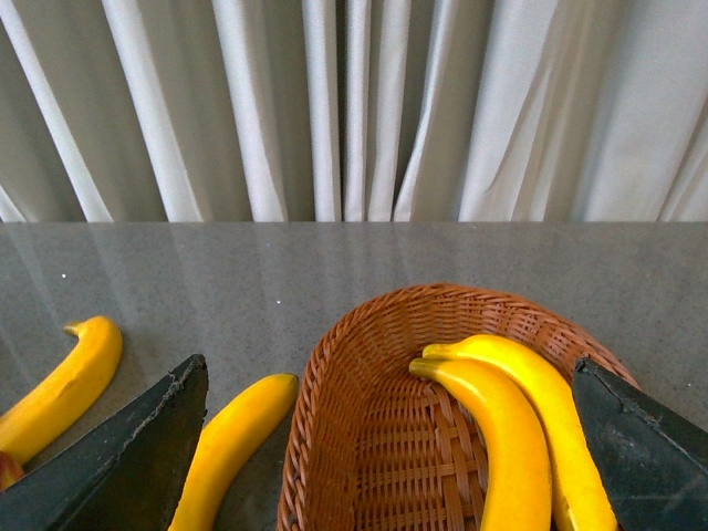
The along-axis distance from the fingertips to the stored bananas at column 503, row 444 works out to 11.6 centimetres.
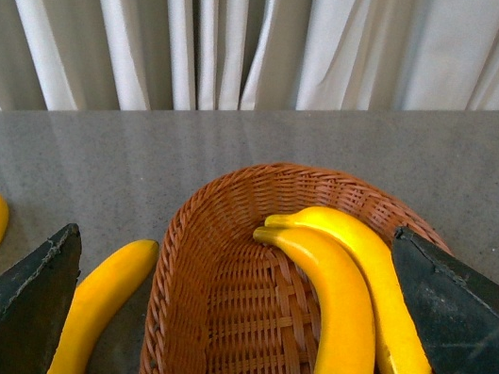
The along-axis distance from the fingertips to the wicker basket at column 188, row 243 works out to 17.4 centimetres.
